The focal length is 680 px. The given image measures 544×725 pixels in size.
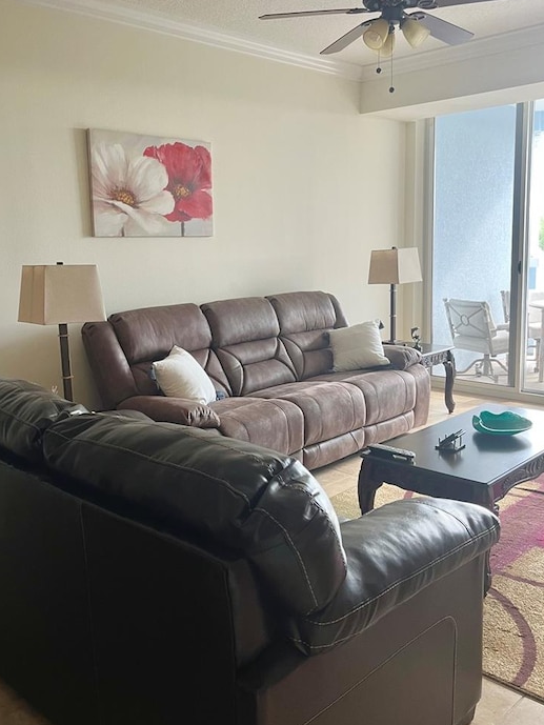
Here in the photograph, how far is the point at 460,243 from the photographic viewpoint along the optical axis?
5.92m

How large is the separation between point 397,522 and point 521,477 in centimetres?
125

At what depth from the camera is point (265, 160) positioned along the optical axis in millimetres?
4901

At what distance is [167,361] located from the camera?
12.0ft

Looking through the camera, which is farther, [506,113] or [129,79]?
[506,113]

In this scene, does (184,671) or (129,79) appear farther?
(129,79)

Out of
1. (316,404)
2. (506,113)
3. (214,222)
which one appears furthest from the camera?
(506,113)

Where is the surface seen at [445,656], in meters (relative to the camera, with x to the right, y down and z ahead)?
(0.45, 0.75, 1.79)

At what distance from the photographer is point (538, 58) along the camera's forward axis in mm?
4620

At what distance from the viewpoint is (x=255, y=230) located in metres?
4.91

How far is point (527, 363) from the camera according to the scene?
18.6 feet

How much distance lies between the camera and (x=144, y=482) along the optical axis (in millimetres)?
1484

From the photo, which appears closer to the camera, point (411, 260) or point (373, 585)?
point (373, 585)

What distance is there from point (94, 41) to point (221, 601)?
3.59 metres

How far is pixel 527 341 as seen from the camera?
5.64m

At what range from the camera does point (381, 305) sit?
617cm

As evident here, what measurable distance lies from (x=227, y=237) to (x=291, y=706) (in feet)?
12.2

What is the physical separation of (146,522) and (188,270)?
319 centimetres

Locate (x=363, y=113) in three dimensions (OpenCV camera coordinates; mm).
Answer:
(771, -2101, 5643)

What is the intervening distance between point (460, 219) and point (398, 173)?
0.71m

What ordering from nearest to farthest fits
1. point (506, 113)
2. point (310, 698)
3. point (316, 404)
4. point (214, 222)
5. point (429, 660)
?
point (310, 698), point (429, 660), point (316, 404), point (214, 222), point (506, 113)

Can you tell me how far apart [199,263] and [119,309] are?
0.69m

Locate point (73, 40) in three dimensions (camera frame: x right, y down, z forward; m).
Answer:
(-1.13, -1.83, 3.78)
